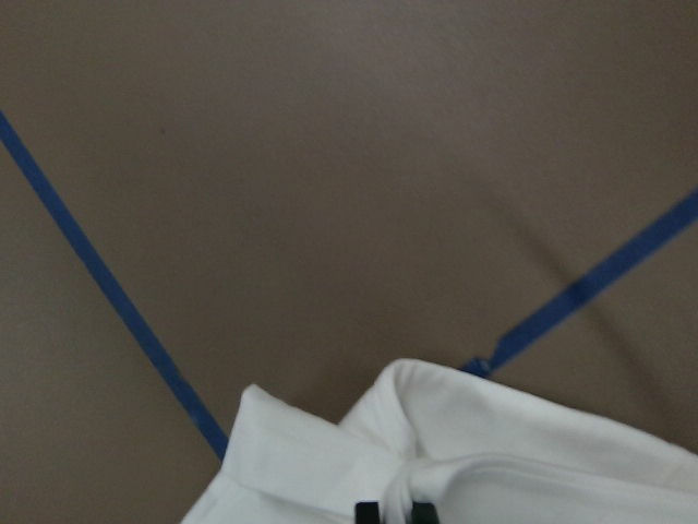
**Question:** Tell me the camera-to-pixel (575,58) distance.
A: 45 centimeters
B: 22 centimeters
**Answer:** B: 22 centimeters

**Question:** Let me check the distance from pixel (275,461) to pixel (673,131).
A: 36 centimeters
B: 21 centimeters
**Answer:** B: 21 centimeters

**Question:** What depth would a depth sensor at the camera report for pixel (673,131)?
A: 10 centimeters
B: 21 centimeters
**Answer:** B: 21 centimeters

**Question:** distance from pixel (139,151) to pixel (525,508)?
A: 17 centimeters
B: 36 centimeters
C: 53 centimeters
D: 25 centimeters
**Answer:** D: 25 centimeters

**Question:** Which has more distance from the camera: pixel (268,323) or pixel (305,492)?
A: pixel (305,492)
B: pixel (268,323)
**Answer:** B: pixel (268,323)

